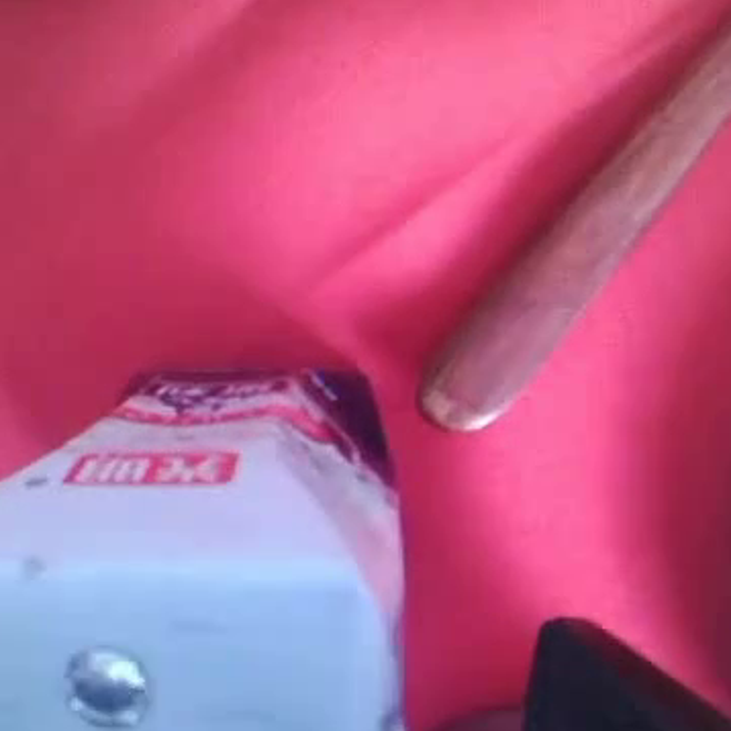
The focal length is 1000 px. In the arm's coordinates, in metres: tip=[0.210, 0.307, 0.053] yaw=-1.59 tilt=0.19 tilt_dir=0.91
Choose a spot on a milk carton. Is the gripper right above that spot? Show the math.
Milk carton: at (168, 656)
Going straight down, the gripper lands at: (235, 691)
Offset right in the picture ≈ -0.001 m
Offset up in the picture ≈ 0.023 m
Picture right, in the arm's axes = (cos(yaw), sin(yaw)) = (cos(-1.59), sin(-1.59)) = (-0.019, -1.000)
Picture up, in the arm's axes = (-sin(yaw), cos(yaw)) = (1.000, -0.019)
Move = offset right × picture right + offset up × picture up = -0.001 × (-0.019, -1.000) + 0.023 × (1.000, -0.019) = (0.023, 0.001) m
Goal = tip + move = (0.210, 0.307) + (0.023, 0.001) = (0.233, 0.308) m
Distance to move = √(0.023² + 0.001²) = 0.023 m
Lined up (within 0.02 m)? 0.023 ≥ 0.02, so no
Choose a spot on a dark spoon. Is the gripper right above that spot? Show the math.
Dark spoon: at (615, 227)
Going straight down, the gripper lands at: (235, 691)
Offset right in the picture ≈ 0.053 m
Offset up in the picture ≈ 0.052 m
Picture right, in the arm's axes = (cos(yaw), sin(yaw)) = (cos(-1.59), sin(-1.59)) = (-0.019, -1.000)
Picture up, in the arm's axes = (-sin(yaw), cos(yaw)) = (1.000, -0.019)
Move = offset right × picture right + offset up × picture up = 0.053 × (-0.019, -1.000) + 0.052 × (1.000, -0.019) = (0.051, -0.054) m
Goal = tip + move = (0.210, 0.307) + (0.051, -0.054) = (0.261, 0.253) m
Distance to move = √(0.051² + (-0.054)²) = 0.074 m
Lined up (within 0.02 m)? 0.074 ≥ 0.02, so no
